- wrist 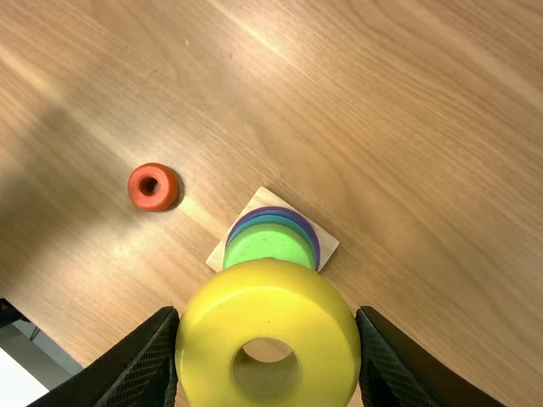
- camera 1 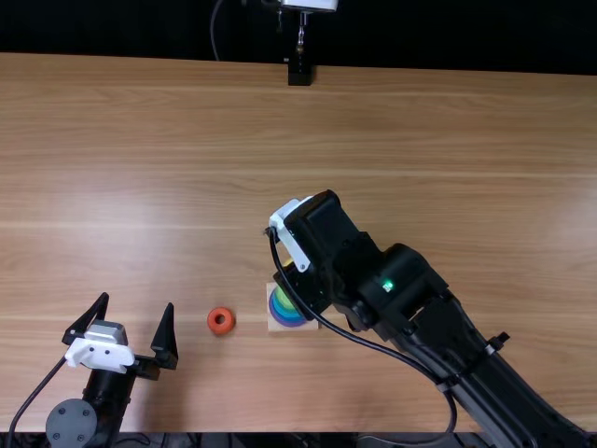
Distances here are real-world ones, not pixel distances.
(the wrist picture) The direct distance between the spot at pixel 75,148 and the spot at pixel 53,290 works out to 5 inches.
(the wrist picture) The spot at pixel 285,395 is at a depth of 3 inches.
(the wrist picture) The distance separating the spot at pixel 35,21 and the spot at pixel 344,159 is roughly 13 inches.
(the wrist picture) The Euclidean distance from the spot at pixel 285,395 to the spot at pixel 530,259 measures 12 inches.
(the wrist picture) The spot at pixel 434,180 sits 12 inches from the camera.
